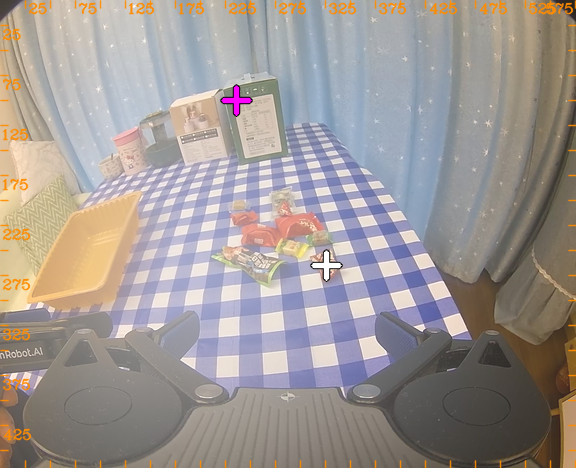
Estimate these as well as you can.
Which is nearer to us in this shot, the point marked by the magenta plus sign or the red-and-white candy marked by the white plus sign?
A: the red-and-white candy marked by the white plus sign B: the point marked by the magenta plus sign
A: the red-and-white candy marked by the white plus sign
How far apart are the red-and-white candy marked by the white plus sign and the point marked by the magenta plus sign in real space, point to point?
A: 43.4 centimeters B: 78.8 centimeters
A: 43.4 centimeters
